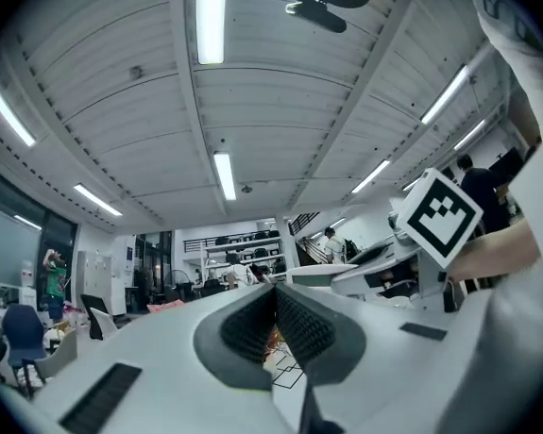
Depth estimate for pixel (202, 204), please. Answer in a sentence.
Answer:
The depth of pixel (202, 204) is 315 cm.
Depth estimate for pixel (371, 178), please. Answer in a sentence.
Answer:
The depth of pixel (371, 178) is 269 cm.
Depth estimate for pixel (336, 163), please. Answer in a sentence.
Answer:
The depth of pixel (336, 163) is 271 cm.
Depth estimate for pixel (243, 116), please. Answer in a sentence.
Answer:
The depth of pixel (243, 116) is 151 cm.
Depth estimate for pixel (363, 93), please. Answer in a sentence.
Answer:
The depth of pixel (363, 93) is 121 cm.
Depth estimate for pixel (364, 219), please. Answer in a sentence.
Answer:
The depth of pixel (364, 219) is 470 cm.
